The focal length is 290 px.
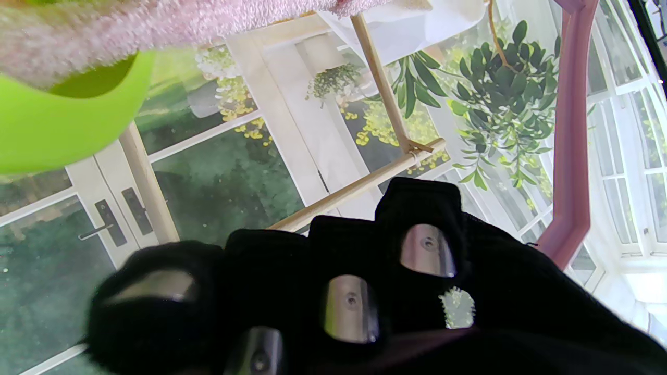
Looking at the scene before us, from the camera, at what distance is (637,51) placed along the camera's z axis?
2.034ft

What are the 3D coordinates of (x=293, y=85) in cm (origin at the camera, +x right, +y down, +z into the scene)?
(-5.0, -17.8, 48.7)

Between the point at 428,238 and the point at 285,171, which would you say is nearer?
the point at 428,238

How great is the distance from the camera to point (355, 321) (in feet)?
0.234

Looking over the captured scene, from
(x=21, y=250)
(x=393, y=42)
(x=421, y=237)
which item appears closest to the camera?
(x=421, y=237)

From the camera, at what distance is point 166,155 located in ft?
1.453

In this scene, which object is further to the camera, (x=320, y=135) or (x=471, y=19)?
(x=471, y=19)

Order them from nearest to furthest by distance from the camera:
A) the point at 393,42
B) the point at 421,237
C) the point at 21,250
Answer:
the point at 421,237, the point at 21,250, the point at 393,42

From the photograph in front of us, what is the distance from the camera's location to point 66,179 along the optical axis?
1.366 ft

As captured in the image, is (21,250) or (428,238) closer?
(428,238)

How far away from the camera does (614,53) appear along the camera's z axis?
606 millimetres

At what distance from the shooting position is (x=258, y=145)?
1.536ft

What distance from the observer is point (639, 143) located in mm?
631

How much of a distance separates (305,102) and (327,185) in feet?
0.480

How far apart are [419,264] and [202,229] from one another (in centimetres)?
43.0

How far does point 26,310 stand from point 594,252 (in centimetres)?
105.0

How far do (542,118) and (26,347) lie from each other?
1.001 m

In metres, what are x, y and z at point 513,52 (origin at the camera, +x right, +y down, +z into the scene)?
(0.395, -0.284, 0.586)

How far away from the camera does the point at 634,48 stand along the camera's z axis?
0.618m

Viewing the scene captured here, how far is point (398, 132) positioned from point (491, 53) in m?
0.397

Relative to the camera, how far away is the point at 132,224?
432 mm

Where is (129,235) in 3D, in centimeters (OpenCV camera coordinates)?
(-29.3, 7.0, 43.1)

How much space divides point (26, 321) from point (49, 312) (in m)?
0.030
